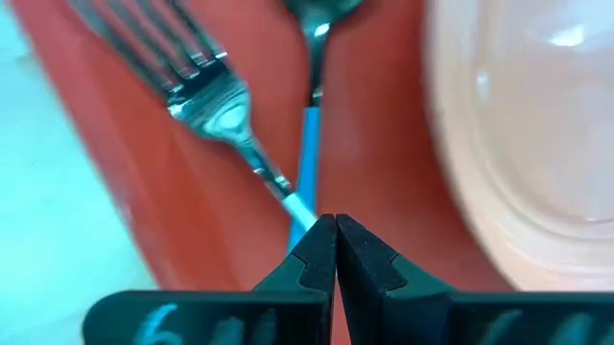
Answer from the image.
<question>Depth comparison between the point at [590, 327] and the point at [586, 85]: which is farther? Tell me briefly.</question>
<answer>Probably the point at [586, 85].</answer>
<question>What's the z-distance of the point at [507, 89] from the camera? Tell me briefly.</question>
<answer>Estimated at 13.4 centimeters.</answer>
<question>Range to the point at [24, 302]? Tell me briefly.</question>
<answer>Approximately 11.7 centimeters.</answer>
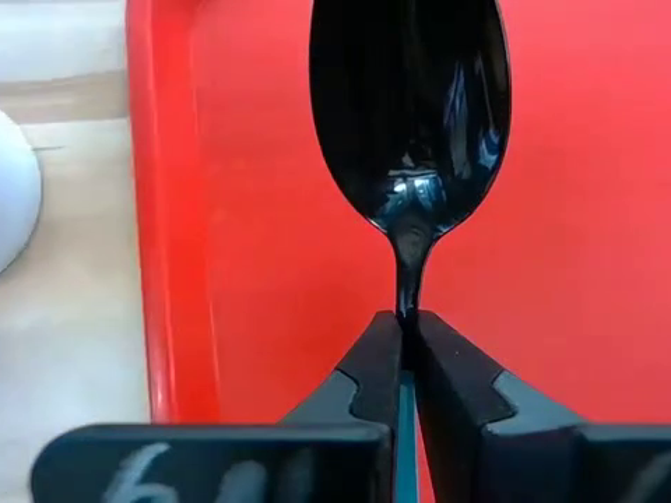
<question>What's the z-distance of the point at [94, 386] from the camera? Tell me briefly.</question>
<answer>Estimated at 19.9 centimeters.</answer>
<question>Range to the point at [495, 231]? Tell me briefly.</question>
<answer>Approximately 21.7 centimeters.</answer>
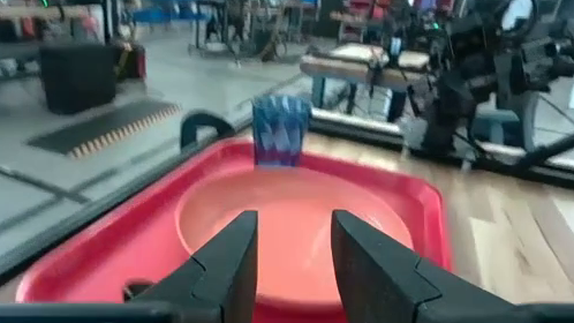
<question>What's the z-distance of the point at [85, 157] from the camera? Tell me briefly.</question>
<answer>Estimated at 244.5 centimeters.</answer>
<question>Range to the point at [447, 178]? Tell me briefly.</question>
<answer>Approximately 65.3 centimeters.</answer>
